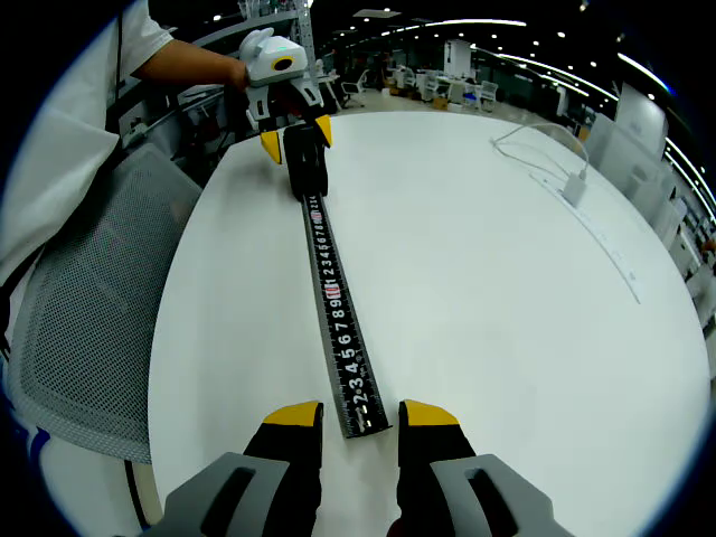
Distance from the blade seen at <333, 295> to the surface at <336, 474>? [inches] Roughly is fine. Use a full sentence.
Measured in 3D, the distance from the surface at <336, 474> to the blade seen at <333, 295> is 5 in.
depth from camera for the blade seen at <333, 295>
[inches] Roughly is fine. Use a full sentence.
Relative to the camera, the blade seen at <333, 295> sits at a depth of 7 in.
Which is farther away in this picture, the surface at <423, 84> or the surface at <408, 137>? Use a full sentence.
Of the two, the surface at <423, 84> and the surface at <408, 137>, the farther is the surface at <423, 84>.
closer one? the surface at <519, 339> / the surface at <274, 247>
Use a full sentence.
Looking at the surface at <519, 339> and the surface at <274, 247>, what sits nearer the lens is the surface at <519, 339>.
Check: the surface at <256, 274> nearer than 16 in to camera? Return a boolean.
True
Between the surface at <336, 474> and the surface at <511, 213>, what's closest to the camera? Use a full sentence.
Out of the surface at <336, 474> and the surface at <511, 213>, closest to the camera is the surface at <336, 474>.
